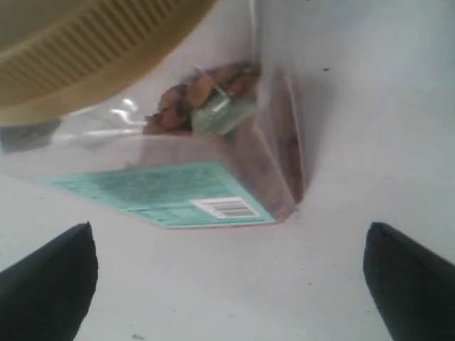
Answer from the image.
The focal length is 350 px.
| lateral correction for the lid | 3.0cm left |
